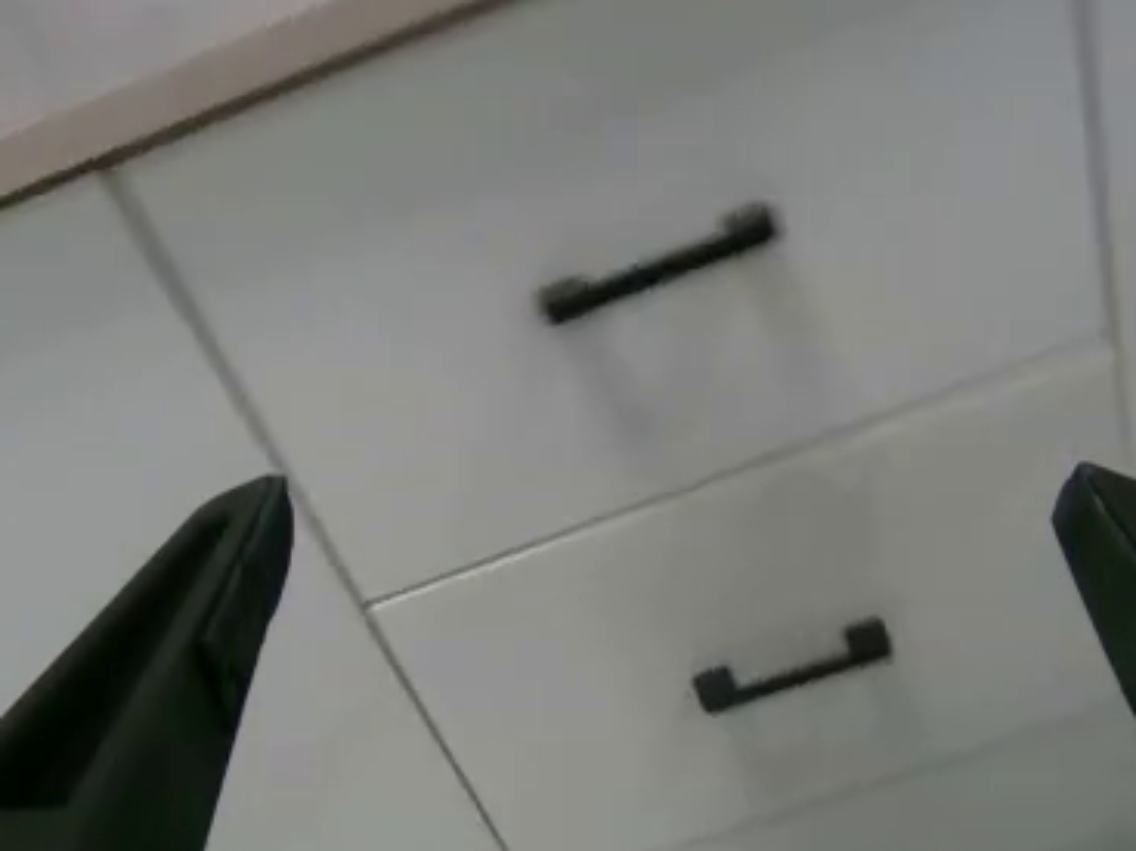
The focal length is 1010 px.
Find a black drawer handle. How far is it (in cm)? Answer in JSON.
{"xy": [574, 295], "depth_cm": 40.7}
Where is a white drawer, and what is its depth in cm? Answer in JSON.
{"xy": [1023, 821], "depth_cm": 59.5}
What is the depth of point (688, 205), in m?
0.410
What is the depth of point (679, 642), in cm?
50.7
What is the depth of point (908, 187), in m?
0.417
